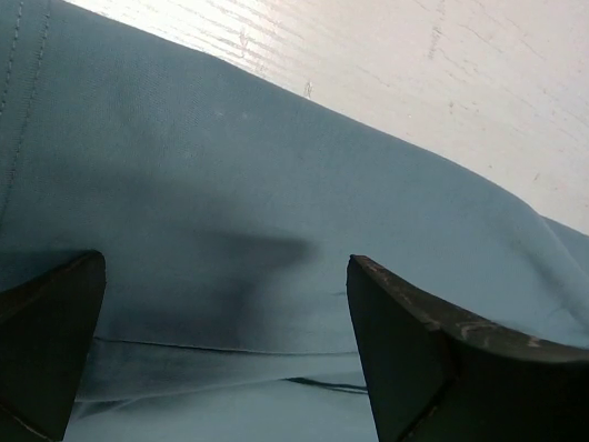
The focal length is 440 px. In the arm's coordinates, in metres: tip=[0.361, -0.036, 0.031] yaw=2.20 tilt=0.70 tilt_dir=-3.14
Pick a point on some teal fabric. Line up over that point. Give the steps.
Teal fabric: at (77, 132)
Going straight down, the gripper lands at: (205, 248)
Gap right in the image ≈ -0.040 m
Gap up in the image ≈ 0.045 m
Image right, in the arm's axes = (cos(yaw), sin(yaw)) = (cos(2.20), sin(2.20)) = (-0.589, 0.808)
Image up, in the arm's axes = (-sin(yaw), cos(yaw)) = (-0.808, -0.589)
Move = gap right * image right + gap up * image up = -0.040 * (-0.589, 0.808) + 0.045 * (-0.808, -0.589) = (-0.013, -0.059) m
New position = tip + move = (0.361, -0.036) + (-0.013, -0.059) = (0.348, -0.095) m
Length of the move = sqrt((-0.013)^2 + (-0.059)^2) = 0.060 m
Lined up to begin with (within 0.02 m)? 0.060 >= 0.02, so no
